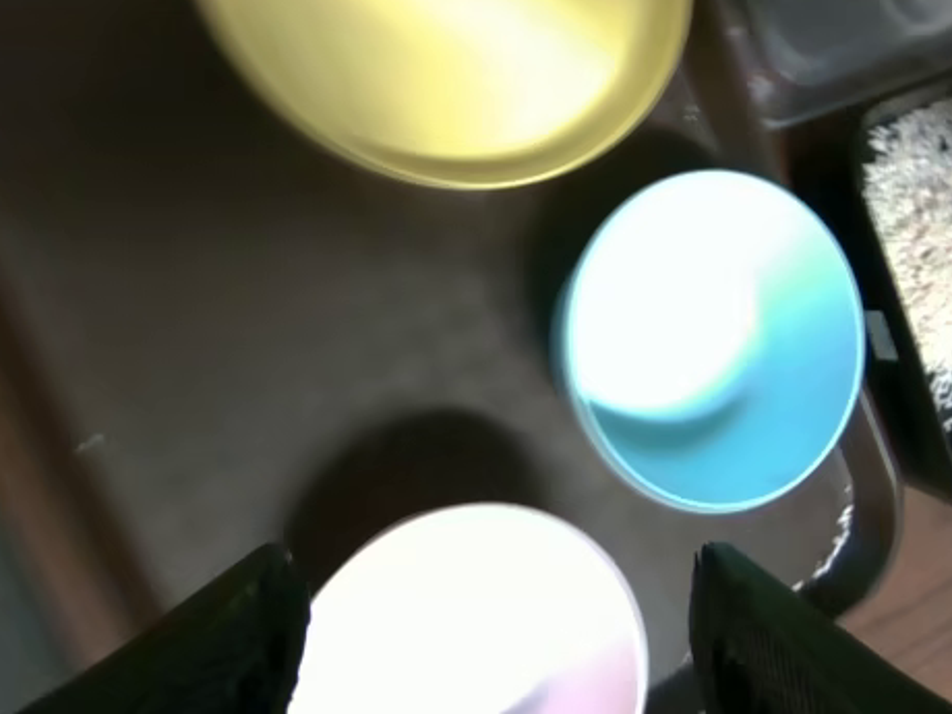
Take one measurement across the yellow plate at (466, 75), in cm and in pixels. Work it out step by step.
Physical size ≈ 15.7 cm
Edge pixels: (247, 78), (667, 78)
Size in the image = 667 - 247 = 420 px
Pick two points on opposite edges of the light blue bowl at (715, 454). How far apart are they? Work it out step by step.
Physical size ≈ 12.1 cm
Edge pixels: (623, 205), (804, 477)
Size in the image = √((804 - 623)² + (477 - 205)²) = 327 px
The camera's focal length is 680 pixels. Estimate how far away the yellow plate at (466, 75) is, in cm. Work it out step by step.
Depth = focal length · physical size / size in the image = 680 · 15.7 / 420 = 25.4 cm
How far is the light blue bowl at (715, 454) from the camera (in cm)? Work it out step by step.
Depth = focal length · physical size / size in the image = 680 · 12.1 / 327 = 25.2 cm
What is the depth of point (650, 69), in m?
0.266
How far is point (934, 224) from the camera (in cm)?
31.2
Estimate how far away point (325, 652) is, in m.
0.223
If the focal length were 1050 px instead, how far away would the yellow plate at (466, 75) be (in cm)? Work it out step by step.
Depth = focal length · physical size / size in the image = 1050 · 15.7 / 420 = 39.2 cm
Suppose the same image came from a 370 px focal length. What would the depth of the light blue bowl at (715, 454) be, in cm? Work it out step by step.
Depth = focal length · physical size / size in the image = 370 · 12.1 / 327 = 13.7 cm
